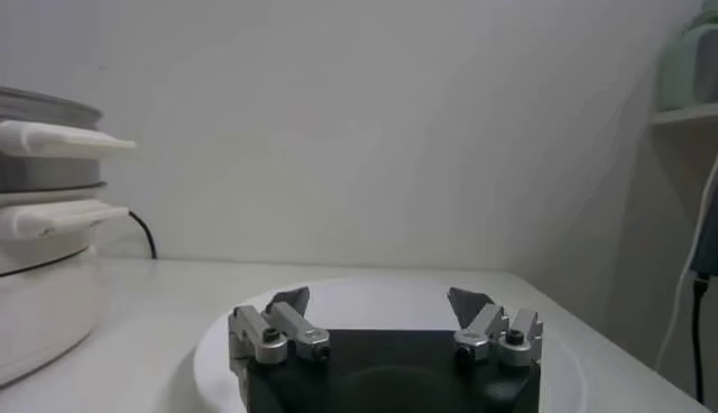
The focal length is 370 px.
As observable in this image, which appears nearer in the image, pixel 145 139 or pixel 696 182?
pixel 145 139

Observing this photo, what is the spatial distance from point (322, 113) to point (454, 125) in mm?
234

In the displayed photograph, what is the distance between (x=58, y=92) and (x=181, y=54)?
0.218 metres

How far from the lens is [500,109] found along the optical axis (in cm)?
65.2

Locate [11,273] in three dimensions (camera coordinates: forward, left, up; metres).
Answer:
(0.271, 0.261, -0.048)

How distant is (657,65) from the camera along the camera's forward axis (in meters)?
0.662

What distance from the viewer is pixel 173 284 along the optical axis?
1.723ft

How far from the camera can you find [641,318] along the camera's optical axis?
0.727m

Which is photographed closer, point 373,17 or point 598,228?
point 373,17

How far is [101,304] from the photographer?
1.236 feet

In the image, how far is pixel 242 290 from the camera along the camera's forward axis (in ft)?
1.696

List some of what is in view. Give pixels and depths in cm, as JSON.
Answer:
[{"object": "steamer", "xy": [45, 226], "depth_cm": 26.3}]

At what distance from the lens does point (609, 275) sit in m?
0.710

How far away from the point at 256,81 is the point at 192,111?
0.121 meters

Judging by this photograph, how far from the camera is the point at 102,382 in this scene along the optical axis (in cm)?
29.0

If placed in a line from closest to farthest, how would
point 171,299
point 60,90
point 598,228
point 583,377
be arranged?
point 583,377, point 171,299, point 60,90, point 598,228

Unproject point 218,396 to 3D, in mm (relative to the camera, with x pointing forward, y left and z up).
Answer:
(232, 92, -120)

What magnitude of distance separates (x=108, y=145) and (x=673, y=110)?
0.853 meters
